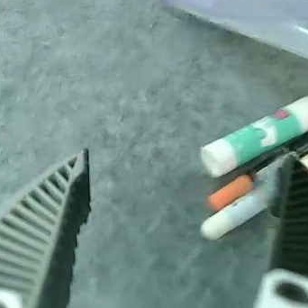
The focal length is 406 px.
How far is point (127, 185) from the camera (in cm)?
23.8
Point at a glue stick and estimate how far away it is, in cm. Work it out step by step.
Location: (267, 134)
Edge pixels: (258, 120), (272, 148)
Size in the image = sqrt((272 - 258)^2 + (148 - 120)^2) = 31 px
Real size ≈ 1.8 cm
Distance = focal length * real size / size in the image = 406 * 1.8 / 31 = 23.6 cm
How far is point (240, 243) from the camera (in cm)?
22.3
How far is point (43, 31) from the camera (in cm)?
29.7
